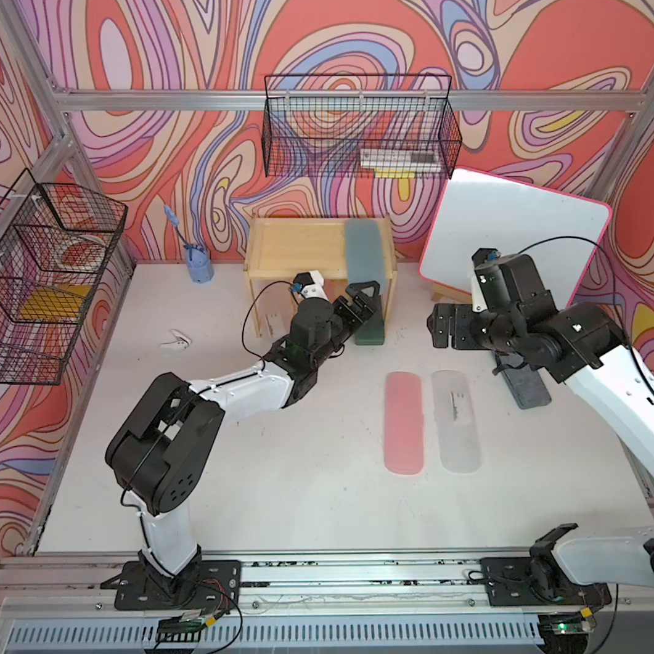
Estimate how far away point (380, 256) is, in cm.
94.1
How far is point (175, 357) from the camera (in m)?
1.049
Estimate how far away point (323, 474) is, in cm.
87.5
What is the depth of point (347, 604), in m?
0.736
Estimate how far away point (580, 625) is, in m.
0.711
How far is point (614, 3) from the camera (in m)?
0.805
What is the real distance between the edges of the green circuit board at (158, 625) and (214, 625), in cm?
9.2
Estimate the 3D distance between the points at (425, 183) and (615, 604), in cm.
88.5
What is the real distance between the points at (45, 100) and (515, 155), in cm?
100.1
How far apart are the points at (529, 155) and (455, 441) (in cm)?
66.5
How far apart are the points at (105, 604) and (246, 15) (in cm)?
104.0
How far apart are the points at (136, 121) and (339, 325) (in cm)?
62.8
